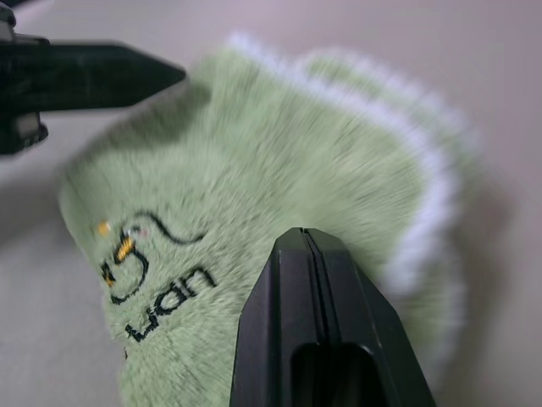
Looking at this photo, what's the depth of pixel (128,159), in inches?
5.6 inches
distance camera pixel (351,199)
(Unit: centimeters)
9.9 centimeters
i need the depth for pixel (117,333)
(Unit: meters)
0.110 meters
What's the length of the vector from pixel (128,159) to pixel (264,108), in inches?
2.4 inches
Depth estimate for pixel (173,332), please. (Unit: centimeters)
10.1 centimeters
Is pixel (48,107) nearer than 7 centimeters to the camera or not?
No
